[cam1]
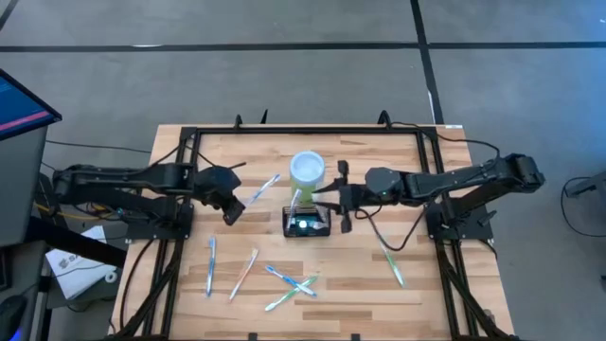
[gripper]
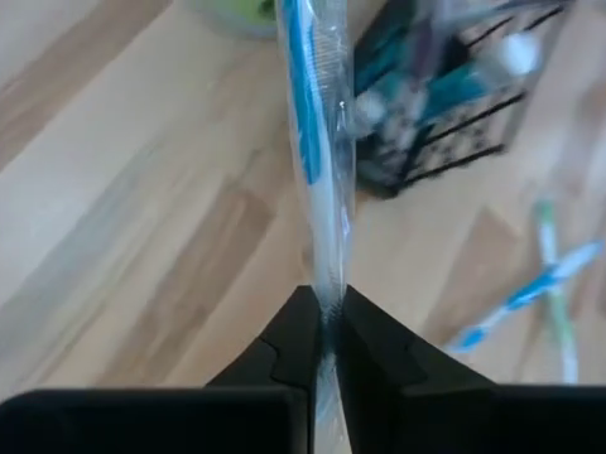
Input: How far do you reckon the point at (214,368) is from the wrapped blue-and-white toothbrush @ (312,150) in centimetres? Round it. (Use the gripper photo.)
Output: around 17 cm
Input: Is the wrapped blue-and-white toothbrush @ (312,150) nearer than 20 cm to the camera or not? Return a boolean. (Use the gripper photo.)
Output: true
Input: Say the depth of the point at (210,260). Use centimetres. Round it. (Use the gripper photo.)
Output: around 24 cm
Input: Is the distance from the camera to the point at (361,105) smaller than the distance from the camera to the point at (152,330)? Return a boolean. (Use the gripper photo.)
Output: false
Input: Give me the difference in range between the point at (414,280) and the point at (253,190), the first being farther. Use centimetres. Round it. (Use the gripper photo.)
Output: around 4 cm
